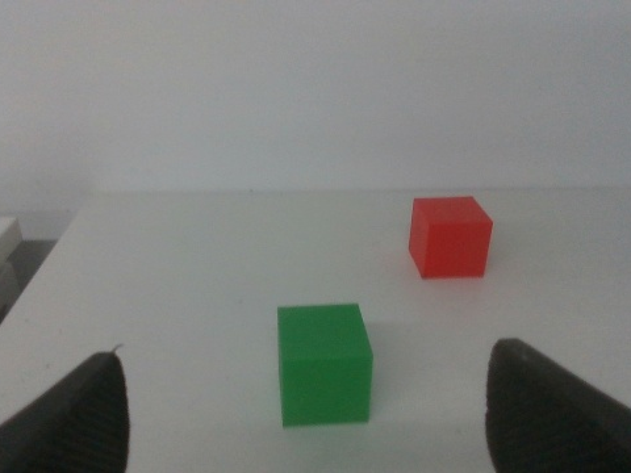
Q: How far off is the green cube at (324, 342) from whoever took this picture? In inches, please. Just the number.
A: 13.3
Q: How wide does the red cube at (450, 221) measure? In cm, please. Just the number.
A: 6.7
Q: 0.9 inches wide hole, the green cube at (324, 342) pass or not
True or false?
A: False.
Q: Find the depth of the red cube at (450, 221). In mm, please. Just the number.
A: 471
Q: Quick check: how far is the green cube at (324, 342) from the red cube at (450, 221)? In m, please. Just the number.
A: 0.185
